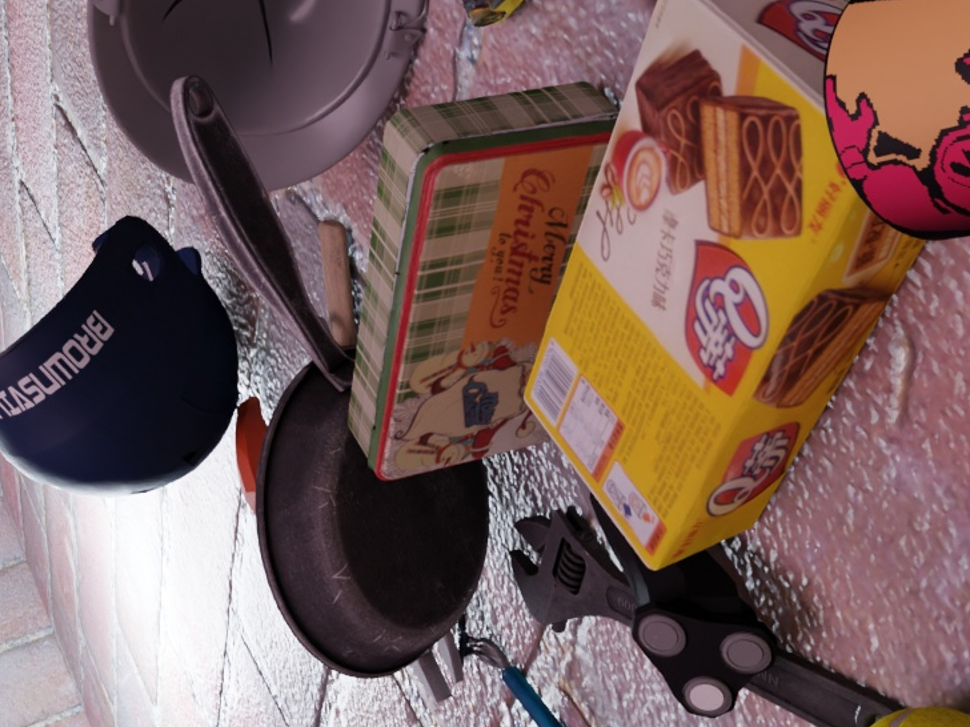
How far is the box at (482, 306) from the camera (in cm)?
59.2
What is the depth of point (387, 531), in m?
0.823
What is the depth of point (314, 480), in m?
0.655
